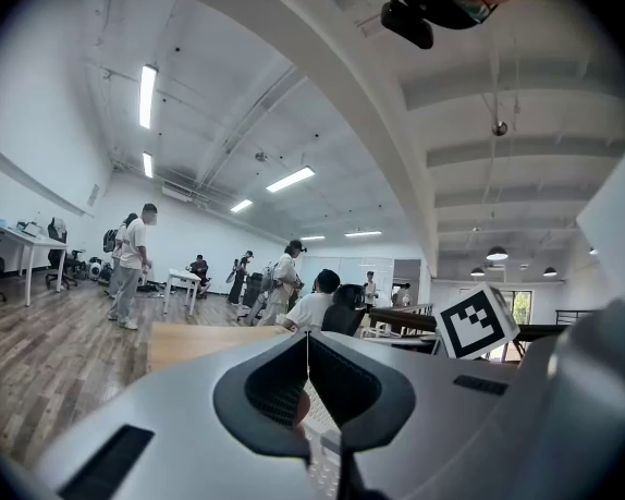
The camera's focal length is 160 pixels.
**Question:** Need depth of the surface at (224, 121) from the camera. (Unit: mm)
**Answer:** 2193 millimeters.

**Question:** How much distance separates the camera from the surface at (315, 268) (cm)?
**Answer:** 624.2 centimeters.

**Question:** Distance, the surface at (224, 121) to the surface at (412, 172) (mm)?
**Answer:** 2979 millimeters.

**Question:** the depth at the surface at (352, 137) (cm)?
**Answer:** 259.7 centimeters.

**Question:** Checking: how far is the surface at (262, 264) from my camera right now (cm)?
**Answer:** 635.5 centimeters.

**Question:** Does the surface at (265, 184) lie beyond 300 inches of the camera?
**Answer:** Nope.

